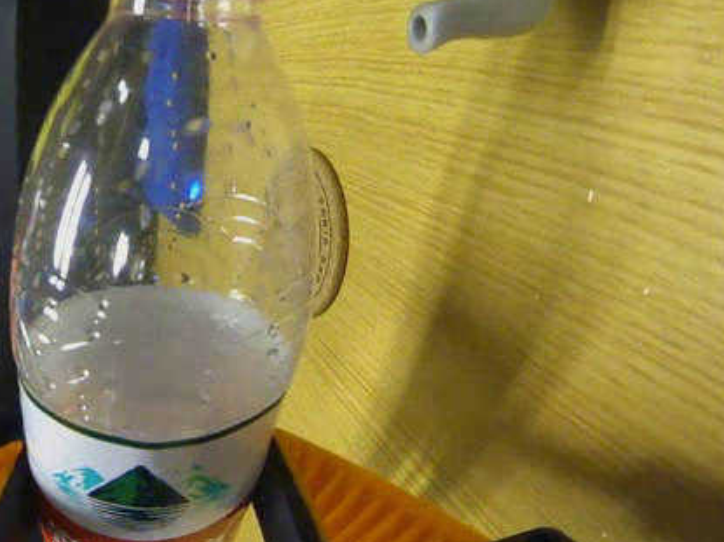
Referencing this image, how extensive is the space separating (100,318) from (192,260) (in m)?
0.019

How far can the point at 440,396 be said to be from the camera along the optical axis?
238 millimetres

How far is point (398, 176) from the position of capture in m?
0.255

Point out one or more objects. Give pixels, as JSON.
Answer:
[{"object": "clear water bottle", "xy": [163, 272]}]

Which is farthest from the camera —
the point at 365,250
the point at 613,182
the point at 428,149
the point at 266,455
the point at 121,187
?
the point at 365,250

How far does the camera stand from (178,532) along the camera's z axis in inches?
4.34

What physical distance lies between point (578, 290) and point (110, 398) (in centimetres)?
14.5

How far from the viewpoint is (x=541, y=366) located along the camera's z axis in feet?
0.621

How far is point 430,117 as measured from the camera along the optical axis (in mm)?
231

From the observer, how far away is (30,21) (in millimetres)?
446

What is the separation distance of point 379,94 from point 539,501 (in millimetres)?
211

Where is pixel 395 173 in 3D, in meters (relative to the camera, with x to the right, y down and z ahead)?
(0.017, -0.050, 0.257)

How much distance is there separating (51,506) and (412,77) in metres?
0.226

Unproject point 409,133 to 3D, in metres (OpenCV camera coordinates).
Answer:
(0.024, -0.068, 0.245)

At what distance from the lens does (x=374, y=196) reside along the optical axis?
10.77 inches

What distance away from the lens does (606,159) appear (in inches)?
6.29

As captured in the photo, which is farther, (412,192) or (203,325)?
(412,192)

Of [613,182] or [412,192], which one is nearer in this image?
[613,182]
